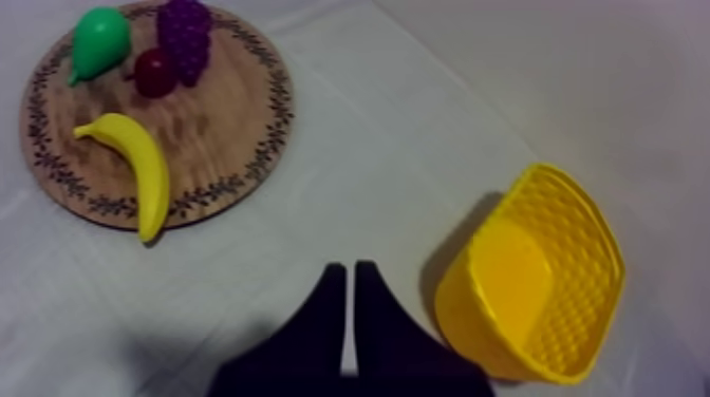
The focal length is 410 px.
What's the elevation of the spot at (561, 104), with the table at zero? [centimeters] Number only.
7.9
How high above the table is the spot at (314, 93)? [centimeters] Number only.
0.0
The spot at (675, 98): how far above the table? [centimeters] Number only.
21.4
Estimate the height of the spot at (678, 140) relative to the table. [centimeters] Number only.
18.2
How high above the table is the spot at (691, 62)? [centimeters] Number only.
26.4
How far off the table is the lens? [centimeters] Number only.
35.2
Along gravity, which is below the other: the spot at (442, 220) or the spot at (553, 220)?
spot at (442, 220)
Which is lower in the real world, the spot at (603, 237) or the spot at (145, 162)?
spot at (145, 162)
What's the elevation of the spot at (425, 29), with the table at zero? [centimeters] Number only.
1.7
